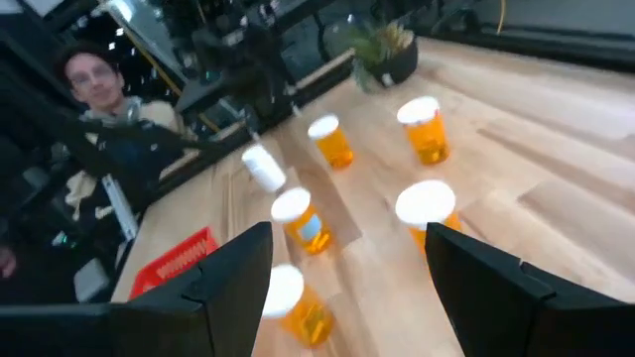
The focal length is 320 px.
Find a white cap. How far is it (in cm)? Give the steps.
Location: (427, 201)
Edge pixels: (398, 216), (453, 192)
Apparent span = √((453 − 398)² + (216 − 192)²) = 60 px
Actual span ≈ 4.5 cm
Distance from the camera = focal length × actual span ÷ apparent span = 320 × 4.5 ÷ 60 = 24.0 cm
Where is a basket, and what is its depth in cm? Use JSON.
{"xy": [186, 254], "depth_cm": 41.1}
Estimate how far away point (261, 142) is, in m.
0.699
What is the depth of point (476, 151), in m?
0.356
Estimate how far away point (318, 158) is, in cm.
52.2
